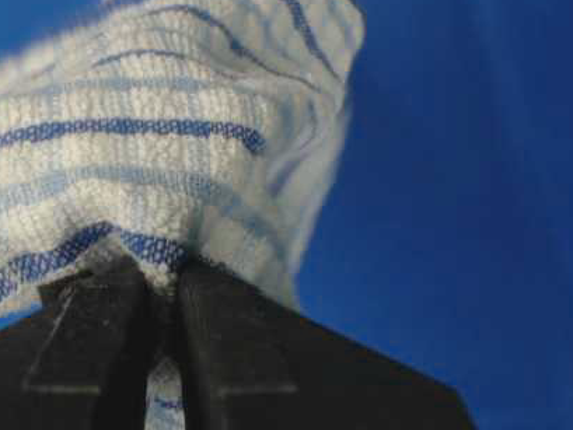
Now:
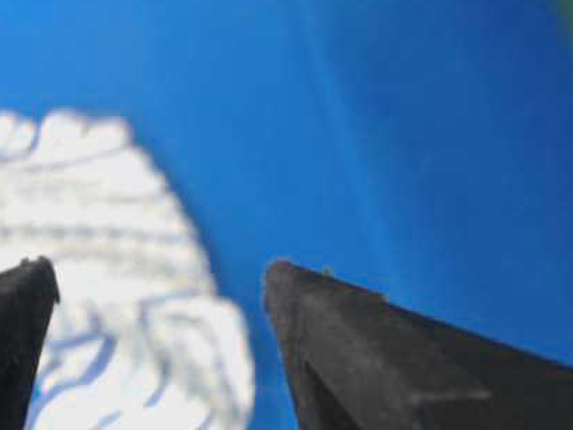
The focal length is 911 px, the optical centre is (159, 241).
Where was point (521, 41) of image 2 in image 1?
out of view
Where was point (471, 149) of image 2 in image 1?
out of view
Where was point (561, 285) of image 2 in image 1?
out of view
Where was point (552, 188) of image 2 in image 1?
out of view
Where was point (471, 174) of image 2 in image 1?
out of view
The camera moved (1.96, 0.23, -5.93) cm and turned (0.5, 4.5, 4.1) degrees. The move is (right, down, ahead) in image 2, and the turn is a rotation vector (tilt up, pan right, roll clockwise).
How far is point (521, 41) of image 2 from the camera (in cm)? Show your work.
Same point in image 1: out of view, so can't triangulate
Depth ≈ 51.0 cm
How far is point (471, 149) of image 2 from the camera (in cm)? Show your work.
Same point in image 1: out of view, so can't triangulate
Depth ≈ 48.3 cm
